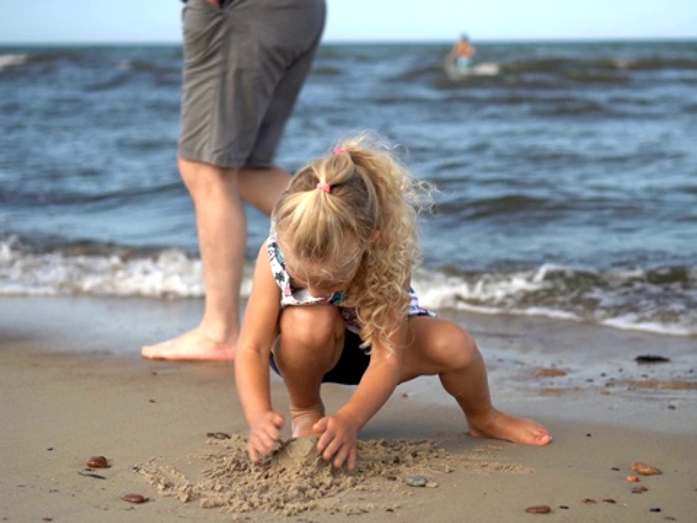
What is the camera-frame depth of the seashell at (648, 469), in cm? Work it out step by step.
Opposite edges: (630, 465), (661, 473)
True size across the view ≈ 7.5 cm
Apparent size = √((661 - 630)² + (473 - 465)²) = 32 px
Focal length ≈ 1110 px
Distance = focal length · true size / apparent size = 1110 · 7.5 / 32 = 260.2 cm
